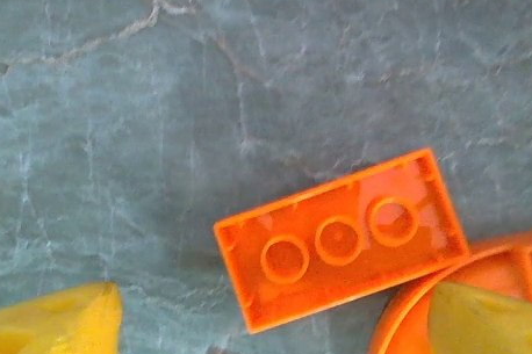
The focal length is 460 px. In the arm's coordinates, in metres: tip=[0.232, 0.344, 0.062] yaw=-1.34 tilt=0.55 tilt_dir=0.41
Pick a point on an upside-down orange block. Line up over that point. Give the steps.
Upside-down orange block: at (339, 237)
Spot straight below the gripper: (289, 269)
Error right in the picture ≈ 0.014 m
Error up in the picture ≈ 0.009 m
Picture right, in the arm's axes = (cos(yaw), sin(yaw)) = (cos(-1.34), sin(-1.34)) = (0.229, -0.973)
Picture up, in the arm's axes = (-sin(yaw), cos(yaw)) = (0.973, 0.229)
Move = error right × picture right + error up × picture up = 0.014 × (0.229, -0.973) + 0.009 × (0.973, 0.229) = (0.012, -0.012) m
New position = tip + move = (0.232, 0.344) + (0.012, -0.012) = (0.244, 0.332) m
Distance to move = √(0.012² + (-0.012)²) = 0.017 m
Lined up before the move (within 0.02 m)? 0.017 < 0.02, so yes
